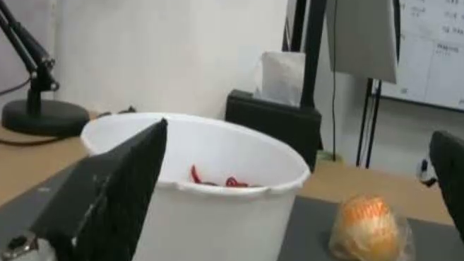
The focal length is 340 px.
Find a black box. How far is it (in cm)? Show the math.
Position in the image: (293, 125)
Edge pixels: (232, 92), (319, 143)
Apparent size = sqrt((319 - 232)^2 + (143 - 92)^2) = 101 px
Real size: about 20.3 cm
Depth = focal length * real size / apparent size = 340 * 20.3 / 101 = 68.3 cm
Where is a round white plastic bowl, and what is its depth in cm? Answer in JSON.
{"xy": [211, 240], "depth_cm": 28.6}
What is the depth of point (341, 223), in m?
0.428
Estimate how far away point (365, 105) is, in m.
2.784
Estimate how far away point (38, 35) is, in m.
0.774
